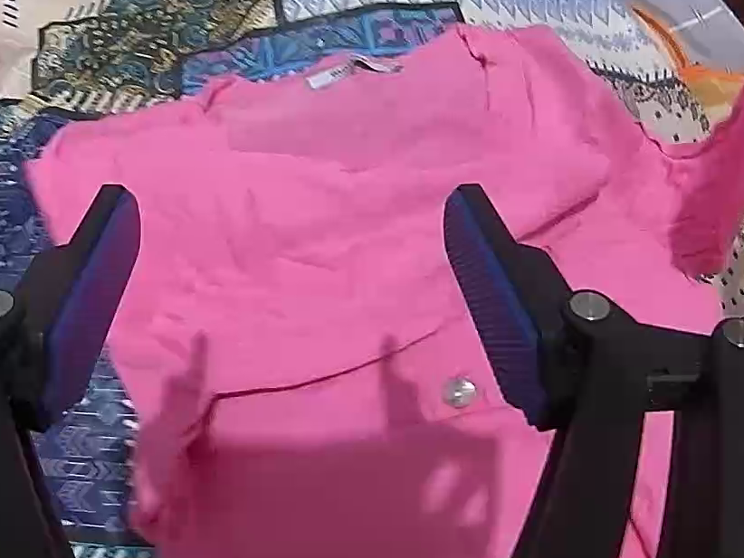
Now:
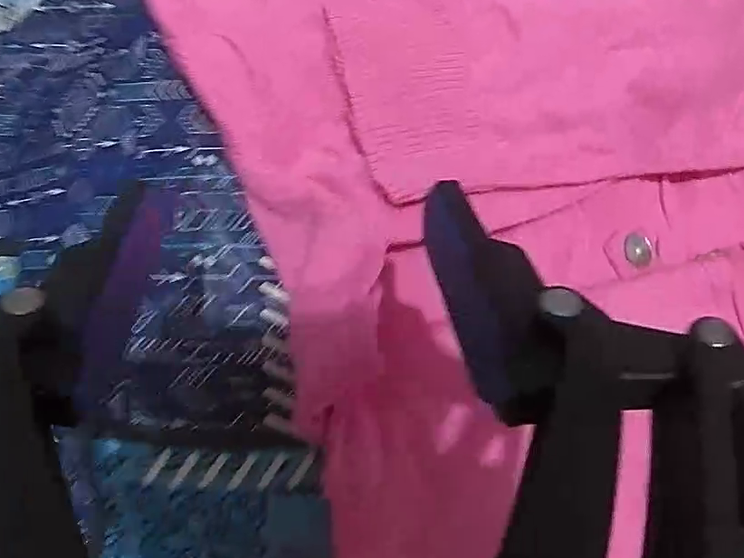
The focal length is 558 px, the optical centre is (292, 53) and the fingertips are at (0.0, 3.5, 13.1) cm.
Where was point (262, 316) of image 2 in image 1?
[126, 444]
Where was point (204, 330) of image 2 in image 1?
[82, 453]
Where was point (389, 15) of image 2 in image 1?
[227, 198]
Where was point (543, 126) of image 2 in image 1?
[366, 290]
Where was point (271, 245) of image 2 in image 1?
[130, 390]
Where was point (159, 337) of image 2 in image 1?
[49, 457]
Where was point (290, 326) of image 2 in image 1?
[145, 454]
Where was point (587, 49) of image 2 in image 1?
[415, 215]
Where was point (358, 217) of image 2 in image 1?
[194, 372]
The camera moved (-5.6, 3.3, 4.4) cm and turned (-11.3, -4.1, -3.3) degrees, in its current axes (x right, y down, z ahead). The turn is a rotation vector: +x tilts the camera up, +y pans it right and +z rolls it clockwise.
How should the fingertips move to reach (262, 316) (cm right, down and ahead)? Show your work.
In image 1: (126, 444)
Lens distortion: too large to triangulate
Depth by eye ≈ 18.6 cm
Right of the camera ≈ -1.1 cm
Down from the camera ≈ 9.5 cm
Offset = (right, down, depth) - fingertips = (-1.1, 9.5, 18.6) - (0.0, 3.5, 13.1) = (-1.1, 6.0, 5.5) cm
Is that point where the fingertips would close? no
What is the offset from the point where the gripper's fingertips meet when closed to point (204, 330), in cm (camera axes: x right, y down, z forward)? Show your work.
In image 1: (82, 453)
Lens distortion: too large to triangulate
Depth by eye ≈ 18.3 cm
Right of the camera ≈ -3.2 cm
Down from the camera ≈ 10.1 cm
Offset = (right, down, depth) - fingertips = (-3.2, 10.1, 18.3) - (0.0, 3.5, 13.1) = (-3.2, 6.6, 5.2) cm
Is that point where the fingertips would close? no
